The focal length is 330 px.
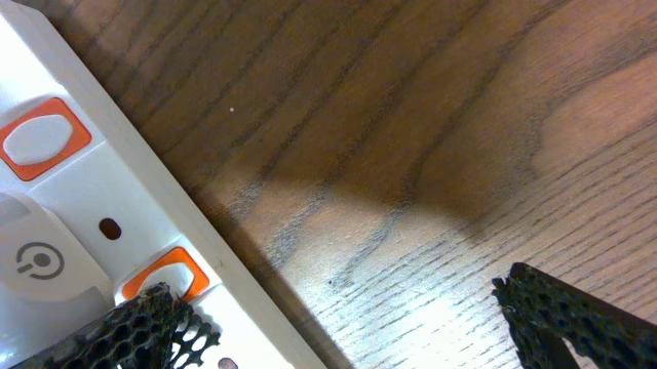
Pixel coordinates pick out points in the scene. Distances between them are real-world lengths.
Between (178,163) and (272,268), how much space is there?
0.158ft

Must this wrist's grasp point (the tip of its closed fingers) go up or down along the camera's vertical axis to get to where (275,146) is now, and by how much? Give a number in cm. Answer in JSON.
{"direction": "up", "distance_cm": 4.7}

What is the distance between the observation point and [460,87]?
0.099 metres

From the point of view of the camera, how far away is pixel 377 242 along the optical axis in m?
0.112

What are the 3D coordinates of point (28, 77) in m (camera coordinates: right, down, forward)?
(-0.080, -0.028, 0.089)

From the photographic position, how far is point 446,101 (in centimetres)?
10.1

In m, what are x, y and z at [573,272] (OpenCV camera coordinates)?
(0.082, 0.030, 0.109)

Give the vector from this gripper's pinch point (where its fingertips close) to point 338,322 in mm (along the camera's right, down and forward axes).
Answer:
(5, 16, 25)

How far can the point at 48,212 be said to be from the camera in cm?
8.4

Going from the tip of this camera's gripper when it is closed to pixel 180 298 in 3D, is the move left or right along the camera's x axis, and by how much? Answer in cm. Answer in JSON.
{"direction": "left", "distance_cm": 4.3}

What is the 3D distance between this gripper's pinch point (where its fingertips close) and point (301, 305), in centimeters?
2.8

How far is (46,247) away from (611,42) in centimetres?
15.5

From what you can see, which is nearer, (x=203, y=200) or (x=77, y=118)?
(x=77, y=118)

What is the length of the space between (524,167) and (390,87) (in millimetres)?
49

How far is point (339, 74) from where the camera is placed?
0.333 feet

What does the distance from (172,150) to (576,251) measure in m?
0.137

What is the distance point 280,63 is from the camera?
4.02 inches

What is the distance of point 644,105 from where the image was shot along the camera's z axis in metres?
0.096

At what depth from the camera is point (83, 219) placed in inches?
3.60

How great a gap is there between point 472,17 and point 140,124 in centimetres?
10.8

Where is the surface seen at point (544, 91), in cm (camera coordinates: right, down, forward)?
(6.5, -2.7, 9.8)

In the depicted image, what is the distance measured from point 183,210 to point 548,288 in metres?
0.102

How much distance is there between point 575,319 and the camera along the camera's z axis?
67 millimetres
